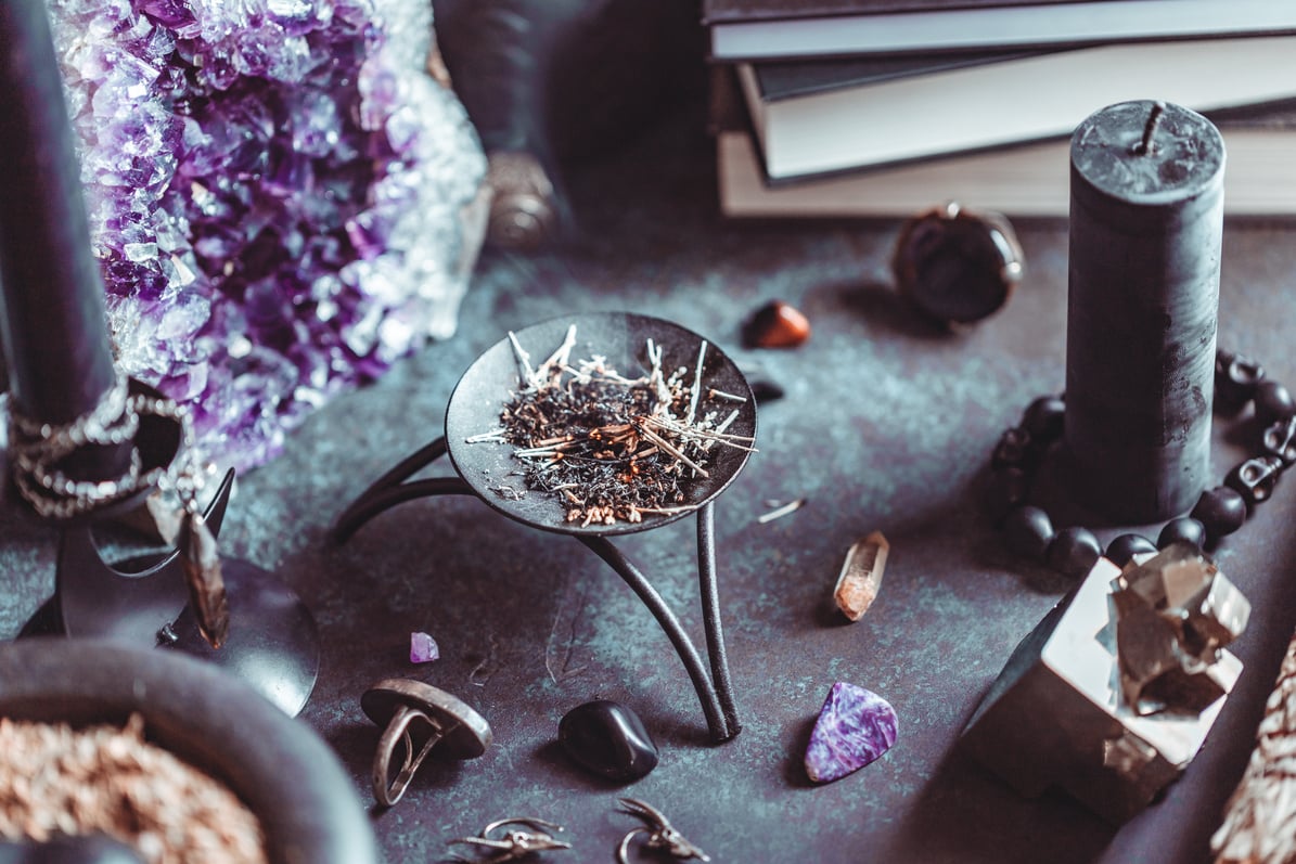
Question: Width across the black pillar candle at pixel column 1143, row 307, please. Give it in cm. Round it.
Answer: ~3 cm

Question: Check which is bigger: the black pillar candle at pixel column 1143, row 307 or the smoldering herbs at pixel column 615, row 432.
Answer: the black pillar candle

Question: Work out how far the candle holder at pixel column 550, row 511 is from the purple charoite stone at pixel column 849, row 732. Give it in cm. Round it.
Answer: ~8 cm

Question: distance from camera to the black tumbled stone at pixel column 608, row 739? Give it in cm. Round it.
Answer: ~47 cm

